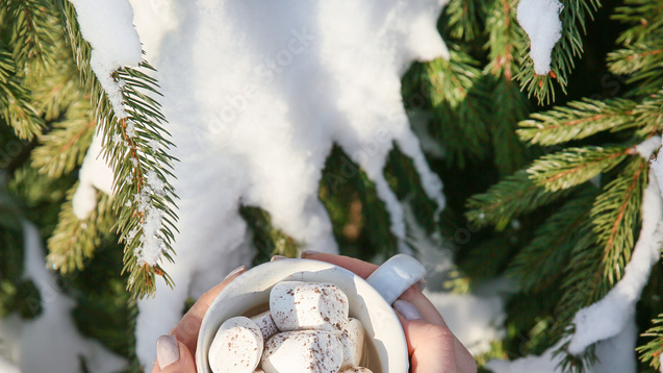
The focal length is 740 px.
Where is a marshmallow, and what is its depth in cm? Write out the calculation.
Location: (302, 356)
Edges: (260, 363), (342, 351)
Apparent span = √((342 − 260)² + (363 − 351)²) = 83 px
True span ≈ 3.8 cm
Depth = focal length × true span / apparent span = 740 × 3.8 / 83 = 33.9 cm
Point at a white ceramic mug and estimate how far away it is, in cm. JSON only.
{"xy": [377, 358], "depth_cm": 36.1}
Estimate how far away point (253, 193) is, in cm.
42.7
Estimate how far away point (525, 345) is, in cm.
49.4
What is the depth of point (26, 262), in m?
0.466
